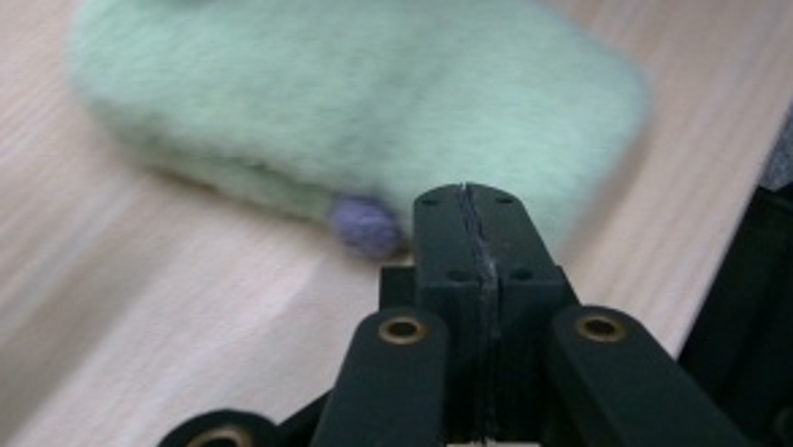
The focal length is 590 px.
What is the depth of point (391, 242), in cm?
11.4
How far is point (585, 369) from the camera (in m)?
0.06
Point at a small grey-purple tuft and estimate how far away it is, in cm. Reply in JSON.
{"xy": [366, 223], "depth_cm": 11.2}
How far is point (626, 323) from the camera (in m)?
0.07
